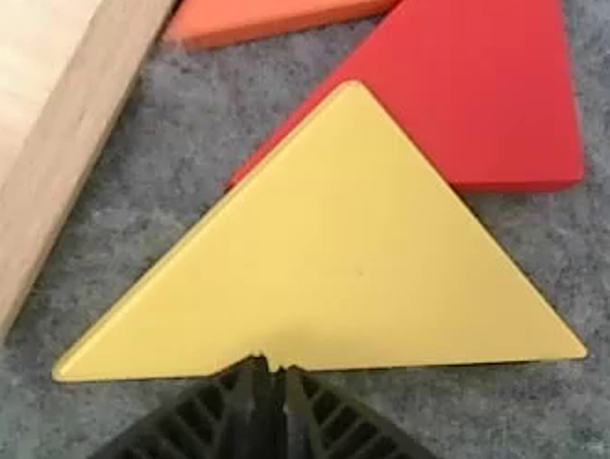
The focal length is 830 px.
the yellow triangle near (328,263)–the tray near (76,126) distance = 5 cm.
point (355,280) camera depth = 14 cm.
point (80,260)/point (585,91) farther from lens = Point (585,91).
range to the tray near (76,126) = 14 cm.
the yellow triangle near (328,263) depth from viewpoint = 14 cm.
